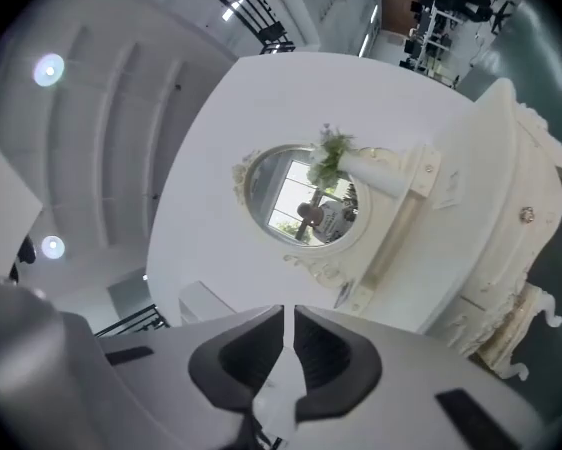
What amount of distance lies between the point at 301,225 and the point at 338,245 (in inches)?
7.79

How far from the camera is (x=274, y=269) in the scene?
2.729 feet

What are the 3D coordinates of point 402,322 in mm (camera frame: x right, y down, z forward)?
(529, 425, 472)

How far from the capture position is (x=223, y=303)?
1.19 metres

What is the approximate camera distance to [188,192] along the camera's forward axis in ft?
3.74

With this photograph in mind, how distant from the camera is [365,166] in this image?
471 mm

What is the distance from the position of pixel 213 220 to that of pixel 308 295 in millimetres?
787

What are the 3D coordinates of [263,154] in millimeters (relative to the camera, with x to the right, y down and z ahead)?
(-91, -359, 735)

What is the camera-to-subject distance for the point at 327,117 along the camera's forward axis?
589 mm

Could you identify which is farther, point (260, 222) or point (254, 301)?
point (254, 301)

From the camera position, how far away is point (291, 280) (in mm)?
791

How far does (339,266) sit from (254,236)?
47.1 cm

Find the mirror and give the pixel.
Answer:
(301, 196)

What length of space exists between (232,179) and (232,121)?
37.3 cm

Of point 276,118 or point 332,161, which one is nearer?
point 332,161

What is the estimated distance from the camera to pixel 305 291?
76.2cm

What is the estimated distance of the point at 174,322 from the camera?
2159 mm

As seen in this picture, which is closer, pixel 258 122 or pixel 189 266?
pixel 258 122
